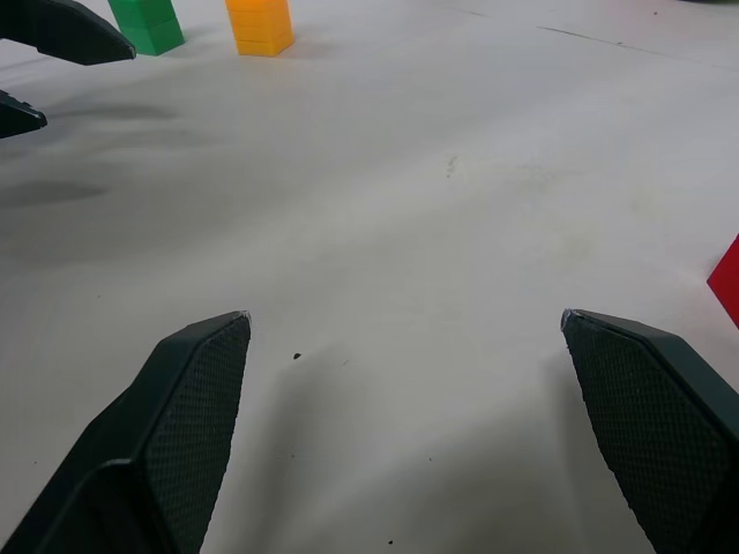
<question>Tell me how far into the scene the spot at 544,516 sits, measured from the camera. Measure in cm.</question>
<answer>9.8 cm</answer>
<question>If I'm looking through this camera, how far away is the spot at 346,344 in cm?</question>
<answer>13.9 cm</answer>
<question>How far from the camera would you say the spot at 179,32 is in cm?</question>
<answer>36.3 cm</answer>
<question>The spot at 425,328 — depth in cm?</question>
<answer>14.1 cm</answer>
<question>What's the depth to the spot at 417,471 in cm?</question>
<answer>11.0 cm</answer>
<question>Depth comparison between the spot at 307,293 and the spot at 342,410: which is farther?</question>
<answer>The spot at 307,293</answer>
